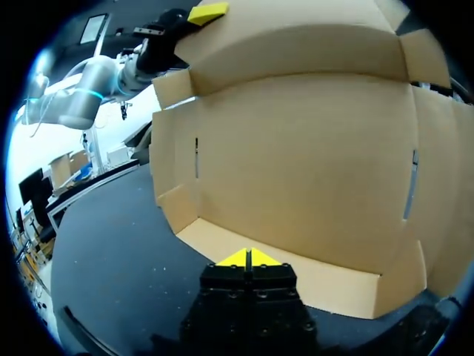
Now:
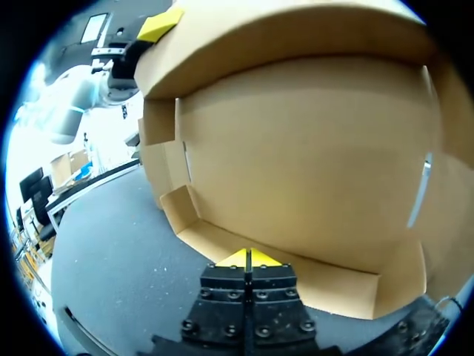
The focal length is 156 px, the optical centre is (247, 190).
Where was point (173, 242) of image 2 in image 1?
[172, 242]
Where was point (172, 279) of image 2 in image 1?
[171, 279]
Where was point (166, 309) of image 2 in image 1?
[165, 309]
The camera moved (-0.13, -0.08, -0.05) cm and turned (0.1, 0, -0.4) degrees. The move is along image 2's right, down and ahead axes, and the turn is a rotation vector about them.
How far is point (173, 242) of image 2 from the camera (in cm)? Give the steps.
Same point in image 1: (172, 242)
Lens distortion: too large to triangulate
Depth: about 13.9 cm
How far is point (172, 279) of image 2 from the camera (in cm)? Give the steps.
Same point in image 1: (171, 279)
Lens distortion: too large to triangulate
Depth: about 9.8 cm
